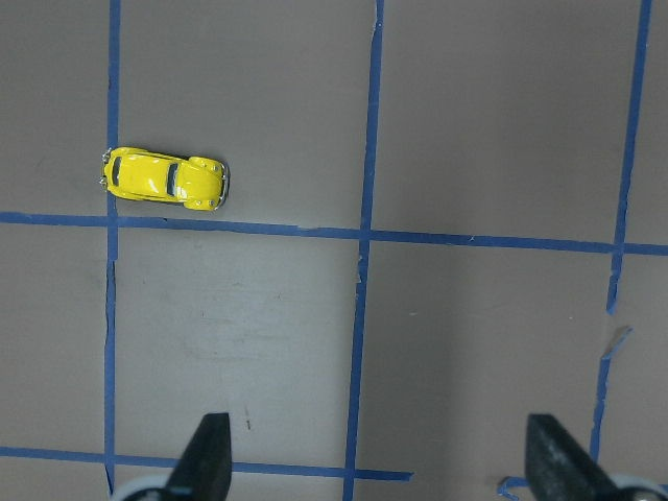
Question: Work out how far the spot at pixel <146, 264> is from the camera's viewpoint. Measure in metres.
Answer: 0.467 metres

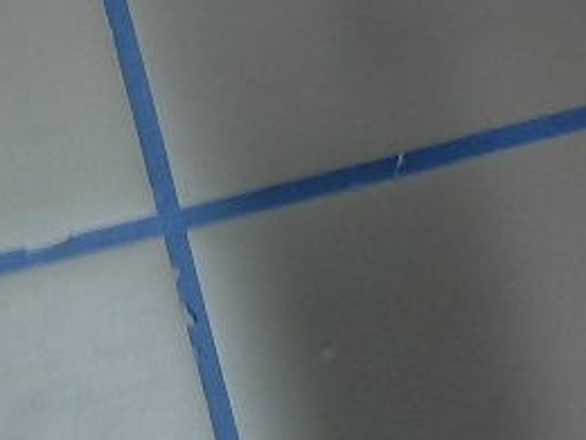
Question: Work out how far the spot at pixel <154, 220> is from the camera's viewpoint. Measure in metres.
Answer: 0.450 metres

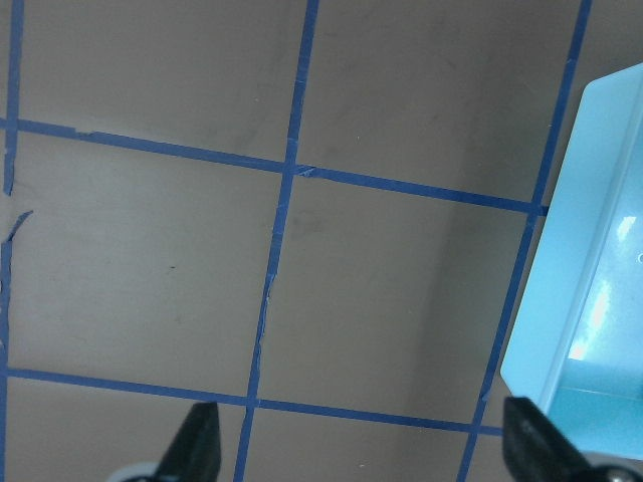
Question: Work out how far the spot at pixel <359, 49> is from the camera's viewpoint. Measure in metres.
Answer: 0.411 metres

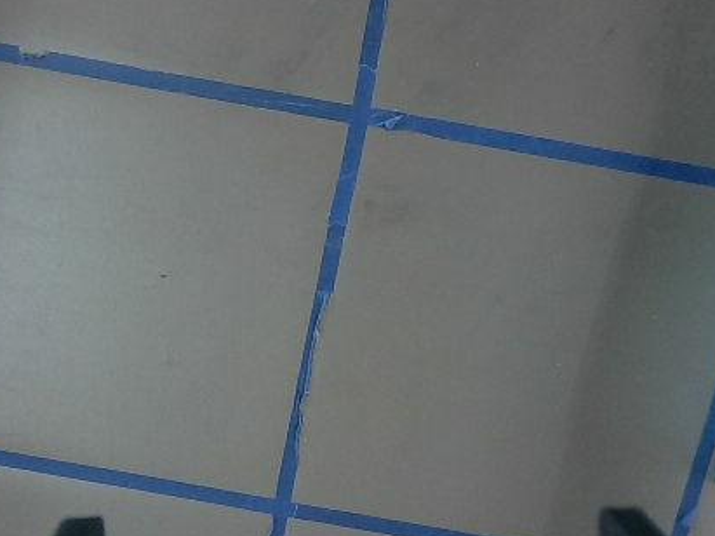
Question: Work out how far the spot at pixel <239, 381> is from the camera's viewpoint. Measure in metres.
Answer: 0.478 metres

